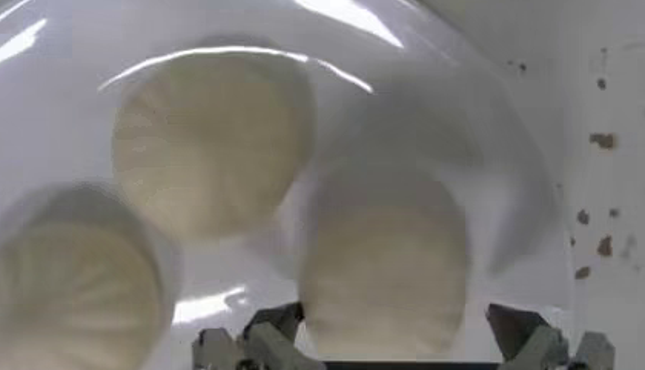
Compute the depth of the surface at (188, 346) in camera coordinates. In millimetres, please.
About 253 millimetres

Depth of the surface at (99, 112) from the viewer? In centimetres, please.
About 24.5 centimetres

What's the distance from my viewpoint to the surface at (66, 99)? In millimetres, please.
About 242 millimetres

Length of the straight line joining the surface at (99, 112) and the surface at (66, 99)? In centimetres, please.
About 1.4 centimetres

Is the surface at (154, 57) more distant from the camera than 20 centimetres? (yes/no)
Yes

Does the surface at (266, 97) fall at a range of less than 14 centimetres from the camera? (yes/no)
No

